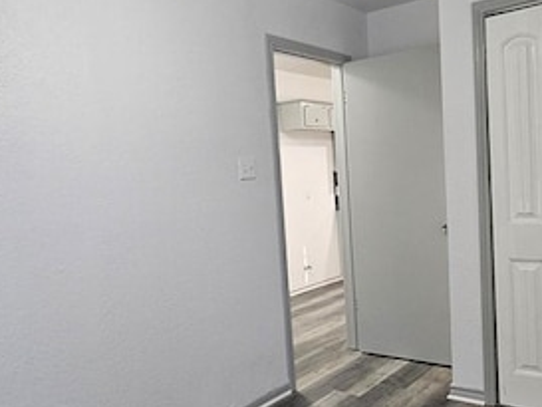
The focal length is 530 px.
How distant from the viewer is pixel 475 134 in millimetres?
2655

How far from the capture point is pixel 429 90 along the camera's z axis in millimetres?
3310

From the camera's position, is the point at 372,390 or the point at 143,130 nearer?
the point at 143,130

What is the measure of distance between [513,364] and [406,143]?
149 cm

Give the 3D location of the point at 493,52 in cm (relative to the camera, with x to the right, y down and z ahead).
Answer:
(110, -73, 260)

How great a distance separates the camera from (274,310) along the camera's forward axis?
9.93 ft

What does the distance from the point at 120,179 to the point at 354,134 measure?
5.98 feet

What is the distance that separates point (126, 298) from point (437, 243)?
6.44 ft

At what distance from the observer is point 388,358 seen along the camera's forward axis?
357 centimetres

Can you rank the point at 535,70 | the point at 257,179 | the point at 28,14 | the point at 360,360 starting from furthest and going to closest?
the point at 360,360
the point at 257,179
the point at 535,70
the point at 28,14

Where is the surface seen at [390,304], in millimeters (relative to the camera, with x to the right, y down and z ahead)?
(820, 695, 3551)

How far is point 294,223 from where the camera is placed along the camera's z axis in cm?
580

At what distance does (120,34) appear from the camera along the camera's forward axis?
7.79 ft

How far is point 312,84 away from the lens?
19.7 ft

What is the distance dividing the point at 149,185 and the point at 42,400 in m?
0.97

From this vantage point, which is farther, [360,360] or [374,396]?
[360,360]

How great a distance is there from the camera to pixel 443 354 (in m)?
3.32

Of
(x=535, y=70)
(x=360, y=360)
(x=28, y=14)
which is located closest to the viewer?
(x=28, y=14)

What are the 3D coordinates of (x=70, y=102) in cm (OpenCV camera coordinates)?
(-78, -39, 219)

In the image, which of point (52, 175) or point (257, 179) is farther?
point (257, 179)

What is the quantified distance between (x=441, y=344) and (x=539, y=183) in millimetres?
1314

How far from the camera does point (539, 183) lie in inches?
98.5

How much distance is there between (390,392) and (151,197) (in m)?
1.75
